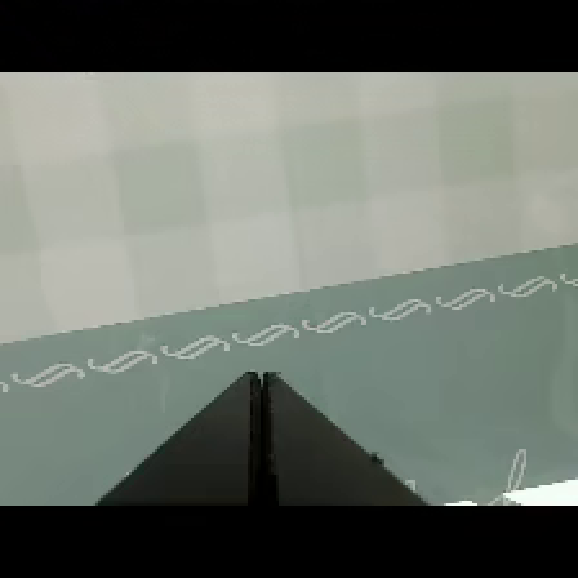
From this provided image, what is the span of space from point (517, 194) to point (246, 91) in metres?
0.146

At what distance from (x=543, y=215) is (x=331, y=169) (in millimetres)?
116

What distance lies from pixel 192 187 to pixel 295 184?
0.049 meters

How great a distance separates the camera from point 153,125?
28.2cm

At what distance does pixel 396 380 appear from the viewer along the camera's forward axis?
0.320 metres

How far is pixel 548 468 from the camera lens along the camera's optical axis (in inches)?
13.45

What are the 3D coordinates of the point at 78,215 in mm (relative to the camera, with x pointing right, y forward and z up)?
(-87, 282, 38)

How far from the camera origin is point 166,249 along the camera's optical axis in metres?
0.291

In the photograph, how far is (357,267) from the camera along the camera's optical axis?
1.012 ft

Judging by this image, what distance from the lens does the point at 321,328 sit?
12.26 inches

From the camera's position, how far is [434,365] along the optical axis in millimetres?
322

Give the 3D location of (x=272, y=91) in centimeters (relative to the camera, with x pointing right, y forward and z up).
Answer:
(0.1, 28.8, 9.7)

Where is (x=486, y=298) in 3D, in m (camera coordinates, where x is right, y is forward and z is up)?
(0.113, 0.322, 0.001)

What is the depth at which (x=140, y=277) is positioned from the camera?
291 mm

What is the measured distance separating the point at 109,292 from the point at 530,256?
214 mm

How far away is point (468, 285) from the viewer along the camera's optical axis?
320 mm

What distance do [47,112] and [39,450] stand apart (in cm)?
15.7

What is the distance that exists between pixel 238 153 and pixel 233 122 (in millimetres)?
14
